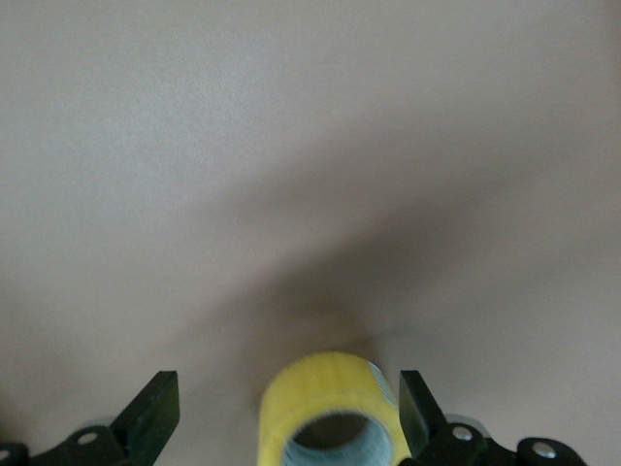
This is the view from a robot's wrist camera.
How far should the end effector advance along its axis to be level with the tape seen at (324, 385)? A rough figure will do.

9 centimetres.

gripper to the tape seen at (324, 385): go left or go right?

Right.

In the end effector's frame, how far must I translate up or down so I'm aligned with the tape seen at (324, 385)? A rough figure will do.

Down: 5 centimetres.

